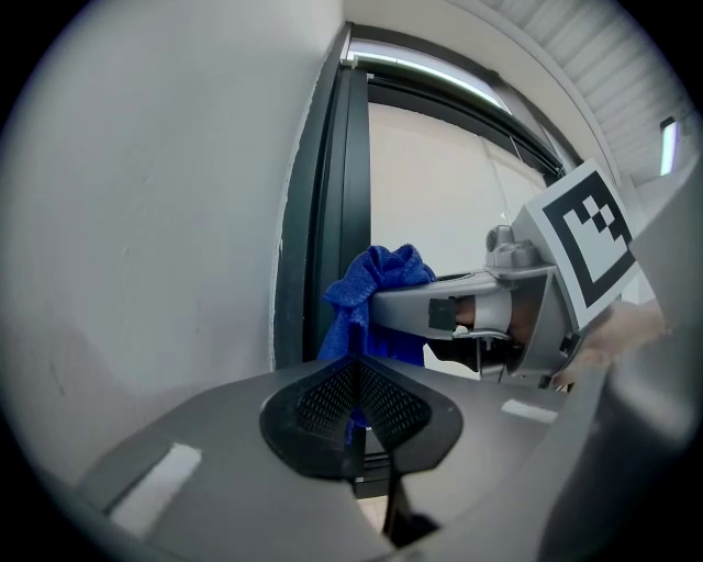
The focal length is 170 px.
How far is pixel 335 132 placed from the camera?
0.191m

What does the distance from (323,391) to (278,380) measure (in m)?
0.023

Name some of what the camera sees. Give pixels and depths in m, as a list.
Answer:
- cloth [379, 282]: 0.121 m

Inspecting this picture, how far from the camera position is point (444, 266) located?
0.284m

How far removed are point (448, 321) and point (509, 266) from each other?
0.050m

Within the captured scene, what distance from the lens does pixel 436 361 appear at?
0.863ft

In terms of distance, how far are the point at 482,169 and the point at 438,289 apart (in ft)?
1.577

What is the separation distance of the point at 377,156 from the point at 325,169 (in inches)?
7.21

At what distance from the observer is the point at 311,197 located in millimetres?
169

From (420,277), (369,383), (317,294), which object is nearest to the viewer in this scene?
(369,383)

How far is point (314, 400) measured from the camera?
0.218 feet

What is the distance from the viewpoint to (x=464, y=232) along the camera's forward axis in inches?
11.76

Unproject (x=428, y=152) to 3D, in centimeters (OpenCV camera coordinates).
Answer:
(17.4, -29.1, 31.4)

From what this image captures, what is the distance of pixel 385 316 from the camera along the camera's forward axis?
0.118 meters

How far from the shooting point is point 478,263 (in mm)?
293

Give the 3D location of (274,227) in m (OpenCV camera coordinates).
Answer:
(-0.081, -0.050, 0.157)

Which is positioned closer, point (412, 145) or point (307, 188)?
point (307, 188)

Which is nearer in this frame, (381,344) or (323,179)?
(381,344)
